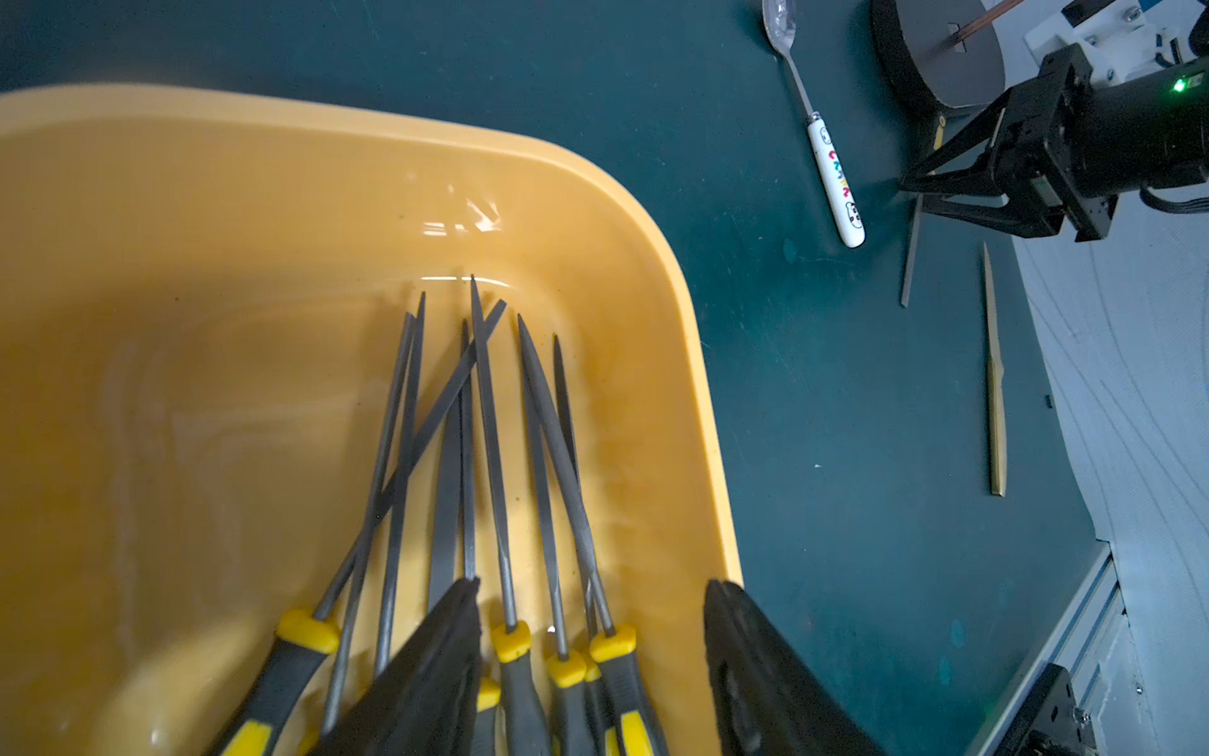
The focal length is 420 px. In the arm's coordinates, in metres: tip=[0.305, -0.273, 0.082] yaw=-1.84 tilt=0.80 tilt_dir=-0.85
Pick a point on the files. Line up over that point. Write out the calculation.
Files: pixel (491, 459)
Where the gripper would land: (513, 551)
Gap right in the picture: about -0.009 m
Gap up in the picture: about 0.031 m
Picture right, in the arm's axes = (cos(yaw), sin(yaw)) = (cos(-1.84), sin(-1.84)) = (-0.266, -0.964)
Picture up, in the arm's axes = (-sin(yaw), cos(yaw)) = (0.964, -0.266)
Move = gap right * picture right + gap up * picture up = -0.009 * (-0.266, -0.964) + 0.031 * (0.964, -0.266) = (0.032, 0.000) m
New position = tip + move = (0.305, -0.273) + (0.032, 0.000) = (0.337, -0.273) m
Distance to move = sqrt(0.032^2 + 0.000^2) = 0.032 m
Lined up before moving (within 0.02 m)? 0.032 >= 0.02, so no
